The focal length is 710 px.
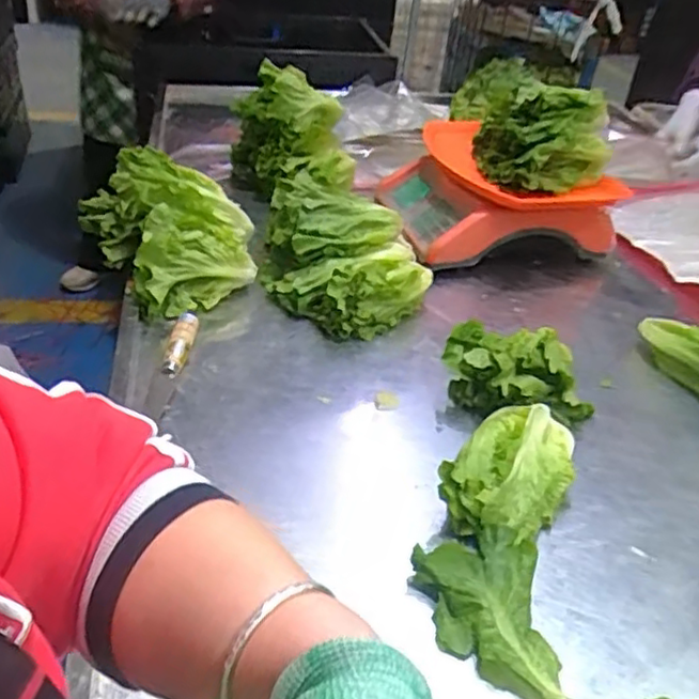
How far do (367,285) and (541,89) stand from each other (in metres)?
0.368

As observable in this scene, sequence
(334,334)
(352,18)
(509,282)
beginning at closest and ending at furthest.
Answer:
(334,334), (509,282), (352,18)

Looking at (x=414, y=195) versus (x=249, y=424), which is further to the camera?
(x=414, y=195)

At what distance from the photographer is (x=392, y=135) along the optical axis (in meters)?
1.396

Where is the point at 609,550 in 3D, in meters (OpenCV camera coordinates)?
(0.228, 0.177, 0.635)

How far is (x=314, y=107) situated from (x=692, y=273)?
64.3cm

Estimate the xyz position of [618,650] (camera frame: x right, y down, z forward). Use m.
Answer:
(0.204, 0.229, 0.551)

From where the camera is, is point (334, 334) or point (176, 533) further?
point (334, 334)

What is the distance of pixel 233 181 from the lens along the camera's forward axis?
121.5 cm

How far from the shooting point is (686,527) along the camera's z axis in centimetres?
67.0

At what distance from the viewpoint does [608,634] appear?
0.564 m

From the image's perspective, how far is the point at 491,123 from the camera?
1018mm

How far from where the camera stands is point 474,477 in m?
0.617

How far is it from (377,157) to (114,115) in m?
1.087

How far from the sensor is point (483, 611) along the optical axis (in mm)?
535

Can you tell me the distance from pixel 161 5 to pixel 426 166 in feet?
3.234

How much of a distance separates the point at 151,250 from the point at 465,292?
0.421m

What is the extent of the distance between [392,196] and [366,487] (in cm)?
56.1

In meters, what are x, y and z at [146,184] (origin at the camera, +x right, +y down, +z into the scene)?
(-0.259, -0.211, 0.901)

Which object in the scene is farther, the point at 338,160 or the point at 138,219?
the point at 338,160

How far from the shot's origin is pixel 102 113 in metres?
2.074

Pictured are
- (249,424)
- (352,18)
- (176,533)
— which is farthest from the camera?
(352,18)

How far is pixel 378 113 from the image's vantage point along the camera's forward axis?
58.04 inches
